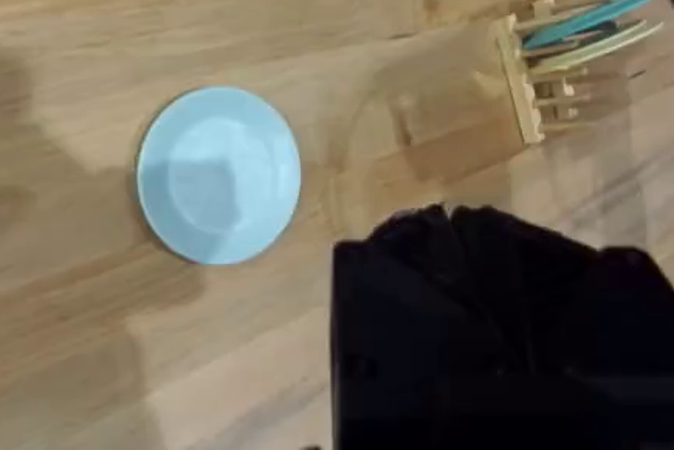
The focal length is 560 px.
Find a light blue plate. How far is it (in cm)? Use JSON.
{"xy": [219, 157], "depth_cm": 36.5}
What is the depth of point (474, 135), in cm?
52.2
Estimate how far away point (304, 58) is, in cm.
40.8
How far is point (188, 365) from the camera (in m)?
0.361
